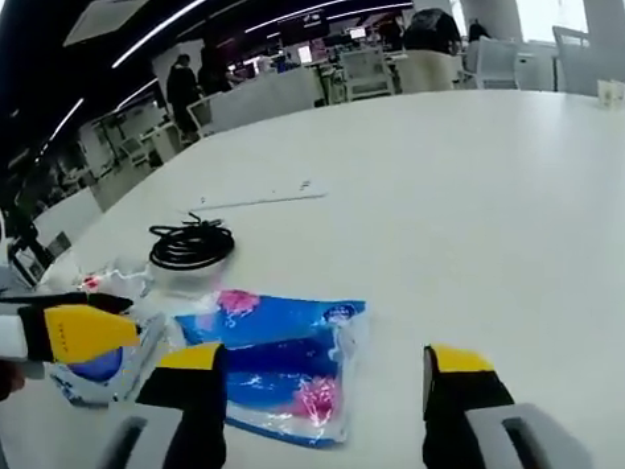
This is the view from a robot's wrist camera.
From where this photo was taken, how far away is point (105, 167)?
It's about 419.4 centimetres away.

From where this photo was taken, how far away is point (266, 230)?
It's about 33.3 centimetres away.

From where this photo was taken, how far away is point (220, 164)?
It's about 64.5 centimetres away.

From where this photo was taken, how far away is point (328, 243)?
It's about 27.9 centimetres away.

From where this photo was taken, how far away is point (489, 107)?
It's about 50.4 centimetres away.

